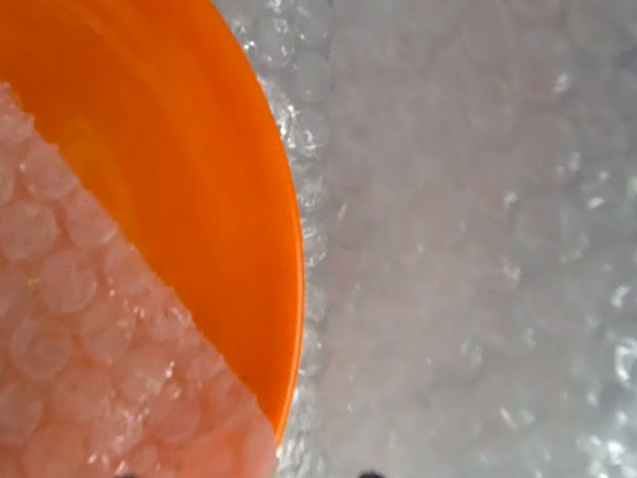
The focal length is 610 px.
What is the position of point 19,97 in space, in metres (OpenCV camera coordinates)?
(-0.050, -0.022, 0.095)

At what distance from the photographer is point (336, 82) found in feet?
0.432

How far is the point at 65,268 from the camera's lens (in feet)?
0.321

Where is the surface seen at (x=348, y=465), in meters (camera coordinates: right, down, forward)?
(0.005, 0.047, 0.145)

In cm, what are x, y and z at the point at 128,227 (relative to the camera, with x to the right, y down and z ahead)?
(-3.5, -0.2, 10.8)

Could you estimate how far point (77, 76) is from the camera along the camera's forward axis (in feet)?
0.325

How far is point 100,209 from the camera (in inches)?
3.90

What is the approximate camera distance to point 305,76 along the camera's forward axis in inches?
5.04

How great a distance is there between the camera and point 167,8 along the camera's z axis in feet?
0.318

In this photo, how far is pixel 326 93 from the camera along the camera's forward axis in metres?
0.131

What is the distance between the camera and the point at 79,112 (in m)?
0.101

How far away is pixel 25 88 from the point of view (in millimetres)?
96
